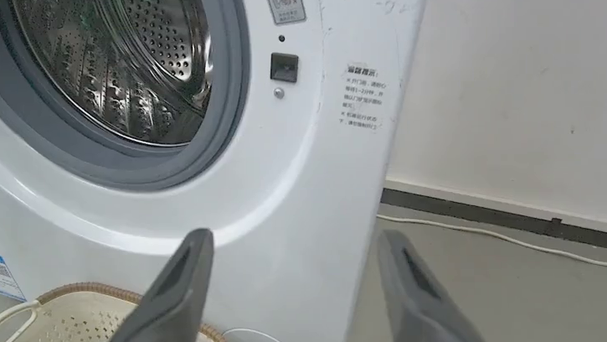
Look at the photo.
Input: How far is the surface at x=489, y=64 from where the picture was taken (cm)? Digits only.
Output: 79.8
Input: How far is the surface at x=411, y=39 from where the picture was taken (cm)? Digits only.
Output: 29.2
Input: How far is the surface at x=440, y=63 from where the picture was taken (cm)? Digits only.
Output: 82.2
Input: How far is the surface at x=251, y=122 from where the picture was taken (cm)? Digits only.
Output: 37.8
Input: How far is the surface at x=278, y=327 from where the picture was taken (cm)? Digits only.
Output: 48.7
Input: How far is the surface at x=606, y=12 from where the picture was taken (cm)? Digits only.
Output: 71.3
Input: From where this photo was taken, how far away is the surface at x=604, y=316 (cm)? Digits only.
Output: 74.0
Input: Roughly how far is the surface at x=604, y=316 from the surface at x=411, y=39 in the actual scene (cm)? Digits only.
Output: 74.9
